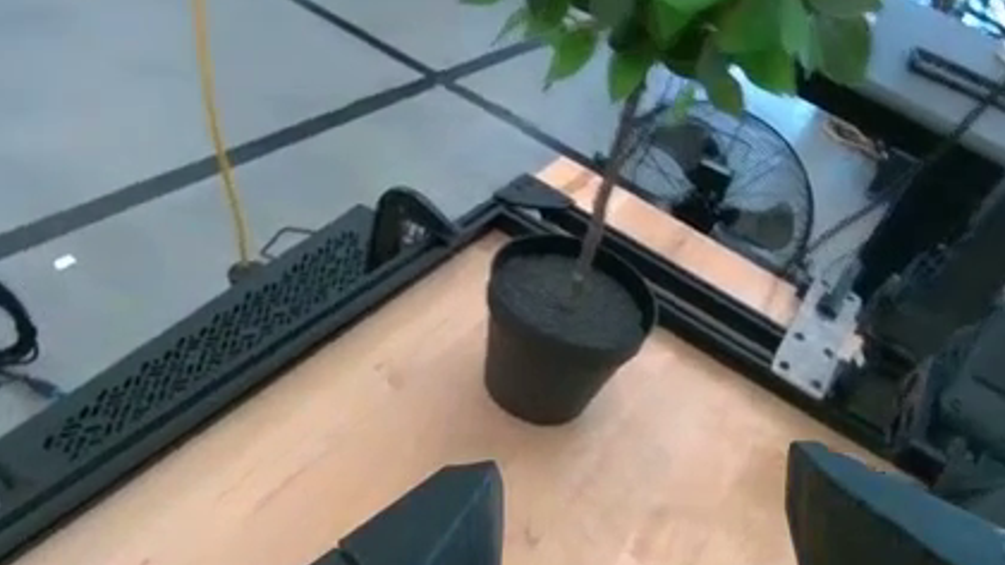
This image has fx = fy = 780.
Quick check: the plant pot at (565,329) wider than 30 centimetres?
(A) No (B) Yes
Answer: A
